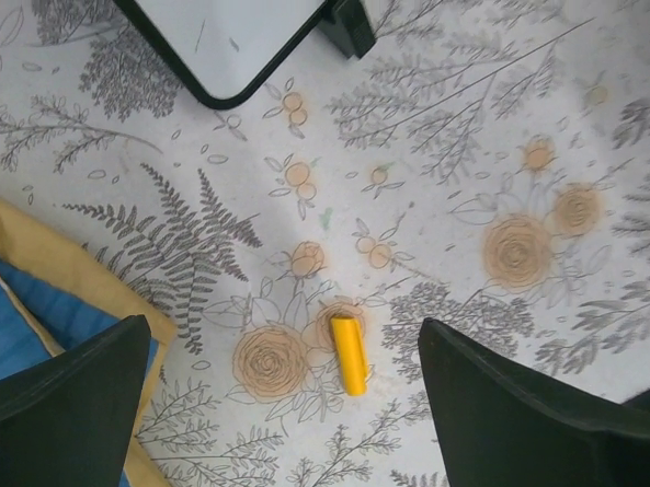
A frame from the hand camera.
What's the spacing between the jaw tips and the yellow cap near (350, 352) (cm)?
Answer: 10.0 centimeters
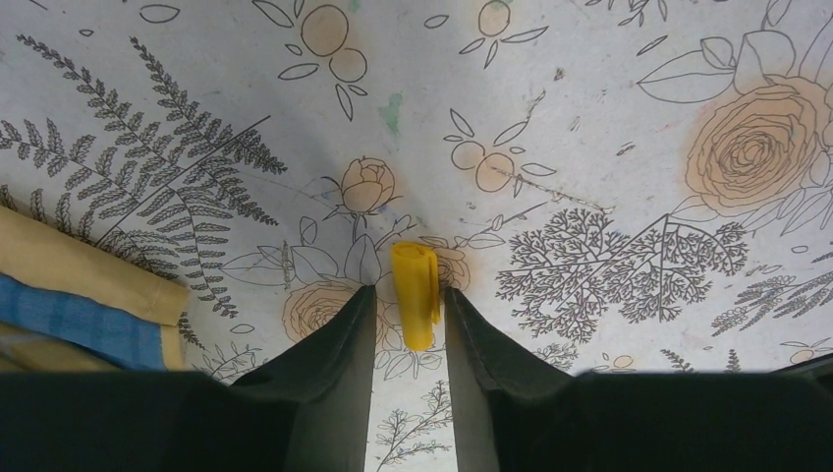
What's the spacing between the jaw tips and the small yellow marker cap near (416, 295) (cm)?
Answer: 0.6 centimeters
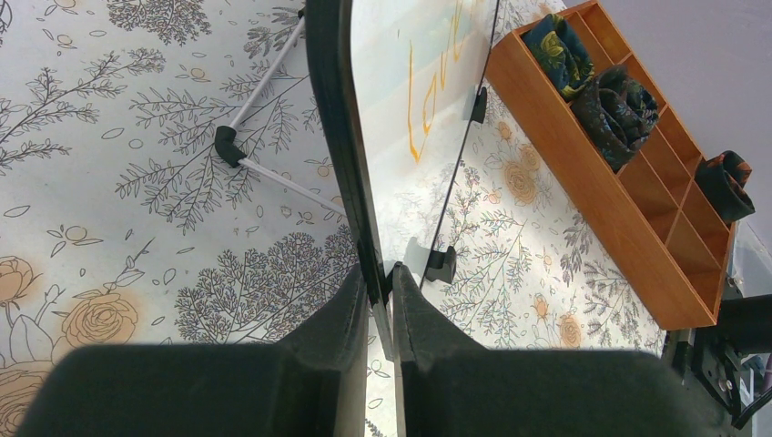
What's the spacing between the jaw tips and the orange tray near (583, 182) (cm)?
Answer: 32.1 centimeters
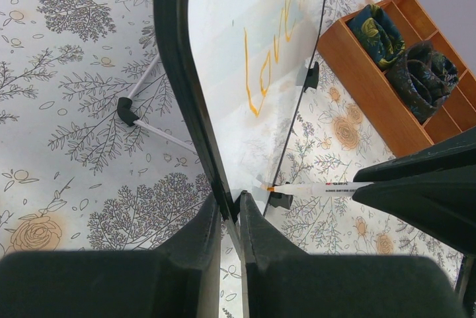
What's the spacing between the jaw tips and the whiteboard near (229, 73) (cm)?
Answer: 7.0 centimeters
